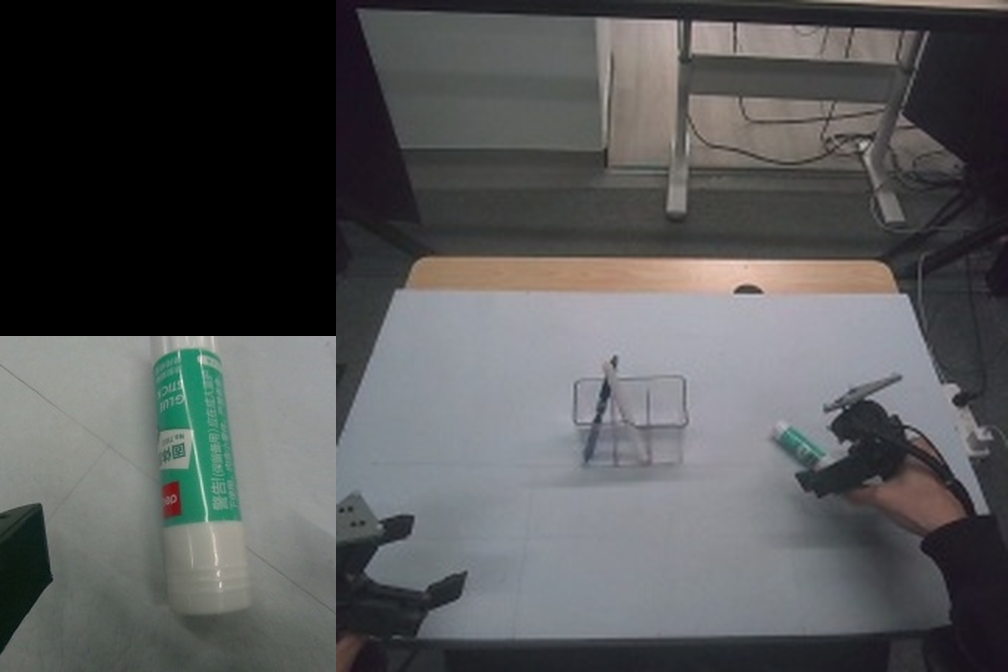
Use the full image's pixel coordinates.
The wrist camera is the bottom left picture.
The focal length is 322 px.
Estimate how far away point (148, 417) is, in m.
0.125
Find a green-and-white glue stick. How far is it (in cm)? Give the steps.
Location: (199, 466)
Endpoints: (161, 468), (233, 462)
Apparent size = √((233 - 161)² + (468 - 462)²) = 72 px
Real size ≈ 2.4 cm
Depth = focal length · real size / apparent size = 322 · 2.4 / 72 = 10.7 cm
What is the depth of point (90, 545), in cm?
11.7
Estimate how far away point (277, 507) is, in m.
0.117
